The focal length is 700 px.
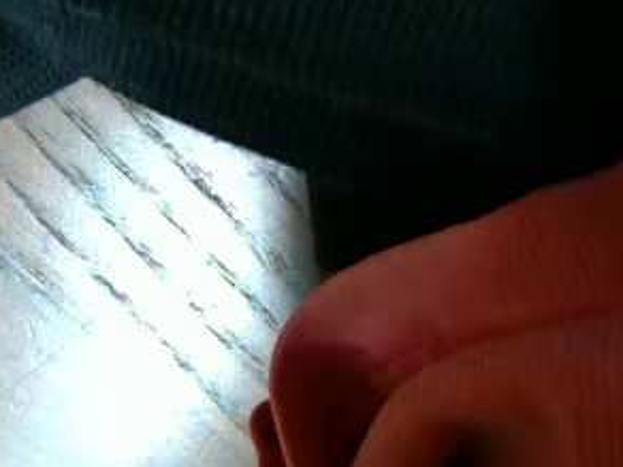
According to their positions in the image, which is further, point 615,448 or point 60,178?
point 60,178

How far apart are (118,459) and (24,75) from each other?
0.061 m

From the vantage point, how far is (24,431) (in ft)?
0.356

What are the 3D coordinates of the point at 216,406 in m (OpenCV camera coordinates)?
(-0.014, 0.026, 0.102)

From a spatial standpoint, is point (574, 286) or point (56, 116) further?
point (56, 116)

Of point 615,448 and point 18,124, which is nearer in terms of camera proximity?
point 615,448

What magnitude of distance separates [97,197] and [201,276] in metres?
0.017

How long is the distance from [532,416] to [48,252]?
0.067m

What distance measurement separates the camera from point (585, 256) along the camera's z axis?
68 millimetres

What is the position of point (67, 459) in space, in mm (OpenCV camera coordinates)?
(-38, 36, 110)

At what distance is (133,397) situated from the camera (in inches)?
4.09

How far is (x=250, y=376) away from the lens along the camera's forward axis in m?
0.100

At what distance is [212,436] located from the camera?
104 millimetres

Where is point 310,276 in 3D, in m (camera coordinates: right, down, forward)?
(0.000, 0.006, 0.093)

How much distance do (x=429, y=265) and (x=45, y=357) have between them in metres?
0.061

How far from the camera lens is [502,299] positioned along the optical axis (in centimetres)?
7.1

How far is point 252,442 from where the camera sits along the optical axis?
0.340 feet

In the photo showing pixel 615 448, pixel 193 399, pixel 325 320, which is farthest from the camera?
pixel 193 399

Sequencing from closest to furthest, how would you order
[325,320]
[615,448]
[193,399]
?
[615,448] → [325,320] → [193,399]

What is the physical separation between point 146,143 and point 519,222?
0.047 m

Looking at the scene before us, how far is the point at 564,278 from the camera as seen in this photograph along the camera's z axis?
6.9cm

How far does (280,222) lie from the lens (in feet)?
0.298

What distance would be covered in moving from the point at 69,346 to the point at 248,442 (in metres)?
0.030
